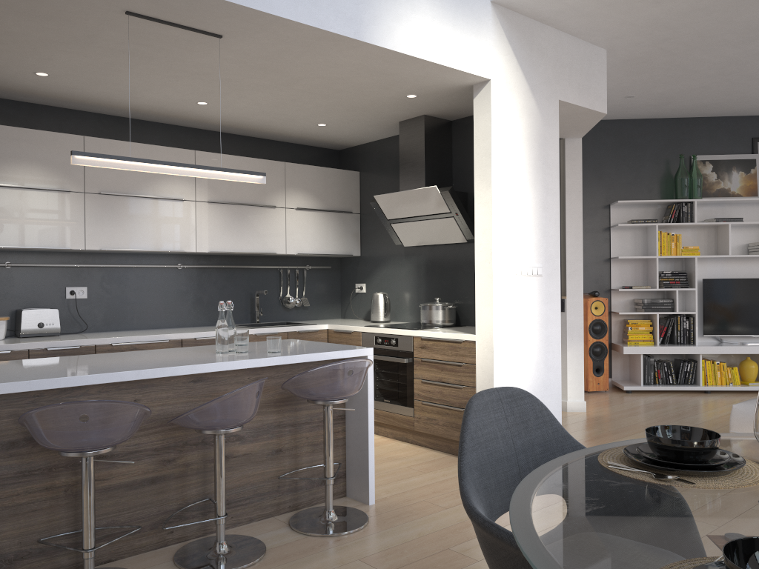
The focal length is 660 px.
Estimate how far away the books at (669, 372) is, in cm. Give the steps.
Edges: (668, 360), (670, 385)
True size ≈ 26.9 cm
Size in pixels = sqrt((670 - 668)^2 + (385 - 360)^2) = 25 px
Distance = focal length * true size / size in pixels = 660 * 26.9 / 25 = 710.2 cm
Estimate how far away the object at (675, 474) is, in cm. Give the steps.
Edges: (603, 465), (746, 462)
True size ≈ 33.1 cm
Size in pixels = sqrt((746 - 603)^2 + (465 - 462)^2) = 143 px
Distance = focal length * true size / size in pixels = 660 * 33.1 / 143 = 152.8 cm
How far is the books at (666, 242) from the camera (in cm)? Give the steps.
Edges: (666, 232), (665, 255)
True size ≈ 24.8 cm
Size in pixels = sqrt((666 - 665)^2 + (255 - 232)^2) = 23 px
Distance = focal length * true size / size in pixels = 660 * 24.8 / 23 = 711.7 cm
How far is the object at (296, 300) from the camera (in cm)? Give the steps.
Edges: (289, 269), (289, 308)
True size ≈ 36.6 cm
Size in pixels = 308 - 269 = 39 px
Distance = focal length * true size / size in pixels = 660 * 36.6 / 39 = 619.4 cm
